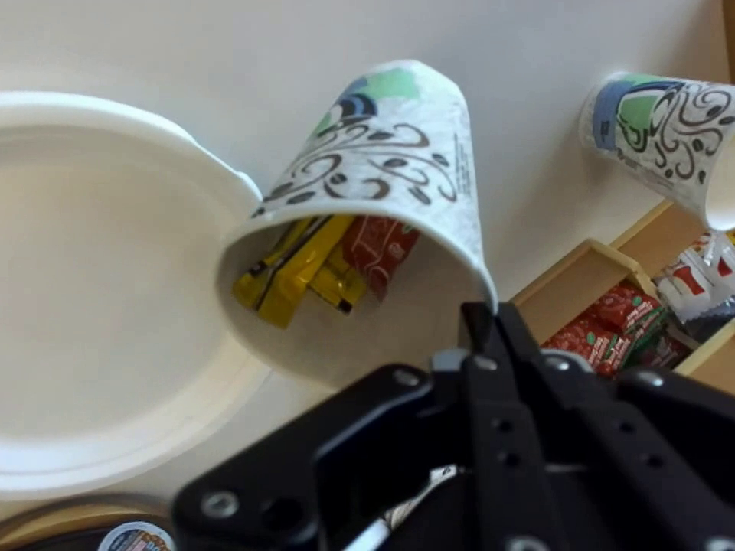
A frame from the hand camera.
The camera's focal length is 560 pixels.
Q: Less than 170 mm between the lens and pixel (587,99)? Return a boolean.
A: False
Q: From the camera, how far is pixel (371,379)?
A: 120 mm
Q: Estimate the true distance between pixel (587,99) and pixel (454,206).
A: 283 mm
